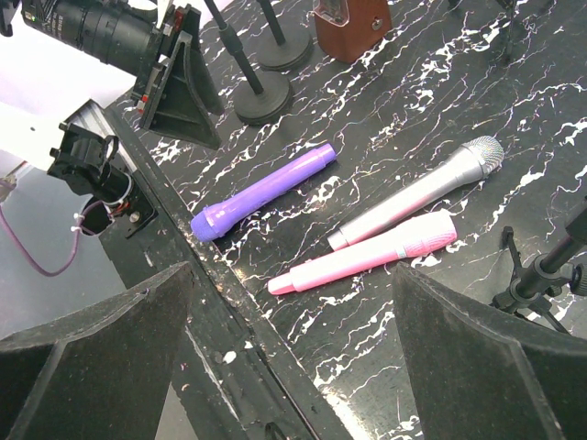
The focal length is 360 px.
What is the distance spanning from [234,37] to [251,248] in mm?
314

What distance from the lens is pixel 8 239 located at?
72.0 centimetres

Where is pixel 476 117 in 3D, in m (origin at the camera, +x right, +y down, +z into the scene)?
(0.249, -0.145, 0.487)

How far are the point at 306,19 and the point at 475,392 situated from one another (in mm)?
746

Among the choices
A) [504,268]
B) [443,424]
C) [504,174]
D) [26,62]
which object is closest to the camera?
[443,424]

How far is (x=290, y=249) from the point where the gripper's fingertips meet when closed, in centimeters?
35.0

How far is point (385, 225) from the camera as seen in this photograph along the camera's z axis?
17.51 inches

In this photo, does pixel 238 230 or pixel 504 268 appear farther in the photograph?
pixel 238 230

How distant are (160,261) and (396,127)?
16.32 inches

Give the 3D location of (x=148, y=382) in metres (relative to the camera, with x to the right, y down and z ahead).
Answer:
(-0.043, 0.047, 0.105)

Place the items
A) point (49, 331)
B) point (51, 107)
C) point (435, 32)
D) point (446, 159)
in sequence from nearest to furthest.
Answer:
point (49, 331) → point (446, 159) → point (435, 32) → point (51, 107)

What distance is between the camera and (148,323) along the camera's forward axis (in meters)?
0.104

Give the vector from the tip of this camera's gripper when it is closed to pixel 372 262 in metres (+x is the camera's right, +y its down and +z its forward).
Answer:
(0.095, 0.026, 0.276)

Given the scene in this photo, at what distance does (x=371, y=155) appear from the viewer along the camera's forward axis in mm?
518

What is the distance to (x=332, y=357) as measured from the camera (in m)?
0.423

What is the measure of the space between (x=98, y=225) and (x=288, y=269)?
0.376 m

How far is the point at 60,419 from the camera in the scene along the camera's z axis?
6.7 cm

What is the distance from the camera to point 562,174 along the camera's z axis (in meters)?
0.420

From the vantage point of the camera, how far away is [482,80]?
1.668ft

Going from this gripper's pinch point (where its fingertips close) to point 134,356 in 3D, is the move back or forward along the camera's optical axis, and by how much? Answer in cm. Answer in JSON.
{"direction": "back", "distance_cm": 5.4}

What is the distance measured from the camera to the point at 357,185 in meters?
0.505

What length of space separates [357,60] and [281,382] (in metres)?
0.513

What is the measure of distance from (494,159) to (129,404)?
0.445 meters

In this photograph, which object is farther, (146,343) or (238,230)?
(238,230)

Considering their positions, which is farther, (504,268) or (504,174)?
(504,174)

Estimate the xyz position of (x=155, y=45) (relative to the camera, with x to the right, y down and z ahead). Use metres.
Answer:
(-0.130, -0.167, 0.333)

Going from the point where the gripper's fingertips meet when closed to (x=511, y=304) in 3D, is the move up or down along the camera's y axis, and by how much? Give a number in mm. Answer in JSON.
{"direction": "down", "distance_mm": 51}
